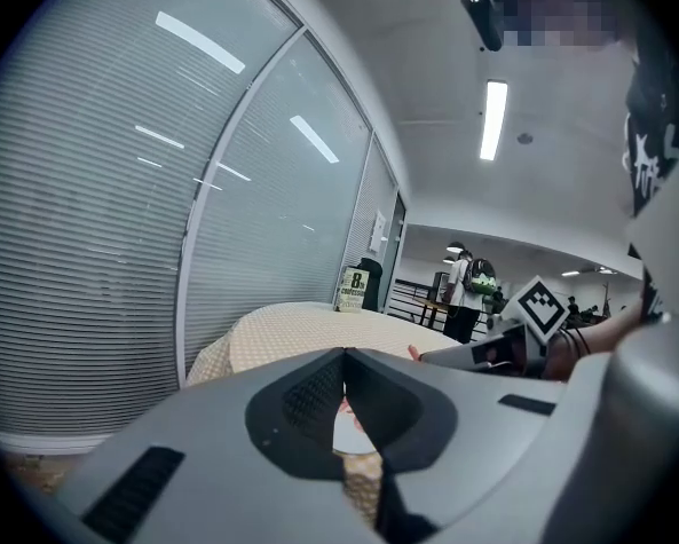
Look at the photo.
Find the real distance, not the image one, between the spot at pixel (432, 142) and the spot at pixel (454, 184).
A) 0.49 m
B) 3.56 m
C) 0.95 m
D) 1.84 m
C

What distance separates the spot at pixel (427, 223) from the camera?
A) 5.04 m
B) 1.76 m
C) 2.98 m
C

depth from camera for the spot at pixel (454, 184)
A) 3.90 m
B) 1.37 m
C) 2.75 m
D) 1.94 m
C

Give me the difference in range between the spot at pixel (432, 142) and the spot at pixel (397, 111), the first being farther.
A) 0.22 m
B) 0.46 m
B

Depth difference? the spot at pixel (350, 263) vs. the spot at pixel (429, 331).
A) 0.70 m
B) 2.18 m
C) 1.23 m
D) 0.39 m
A

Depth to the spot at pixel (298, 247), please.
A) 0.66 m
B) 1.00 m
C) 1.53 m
B

